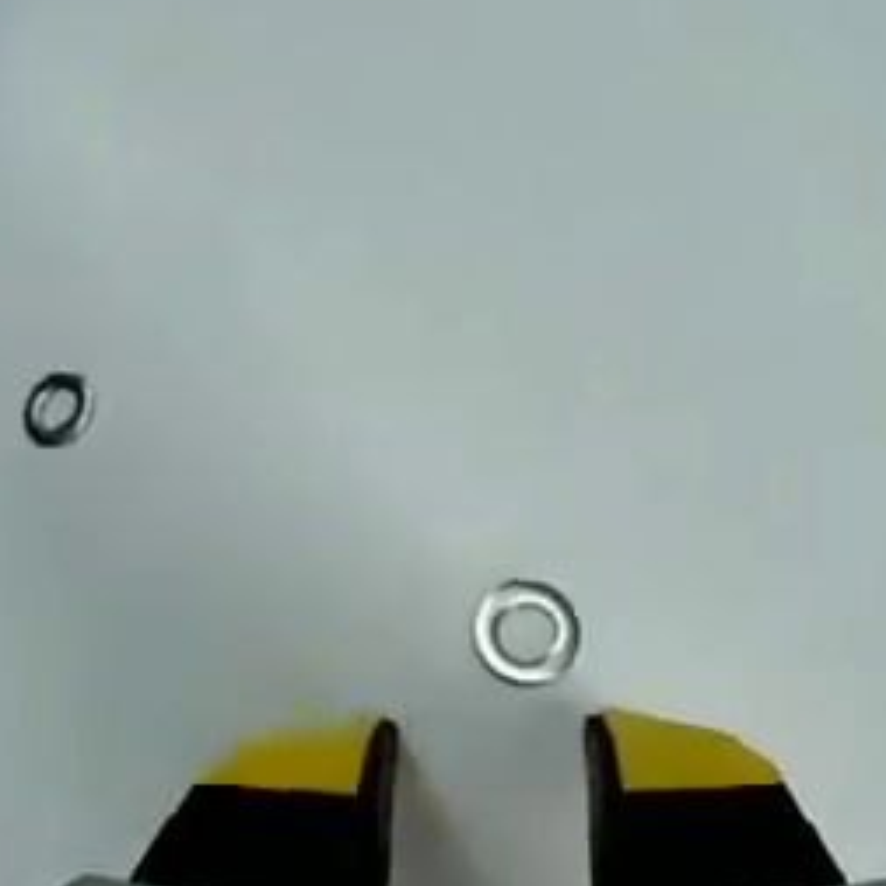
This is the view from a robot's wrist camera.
For the white counter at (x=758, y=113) versus the small silvery washer, the deeper object is the white counter.
The width of the small silvery washer is 2.1 centimeters.
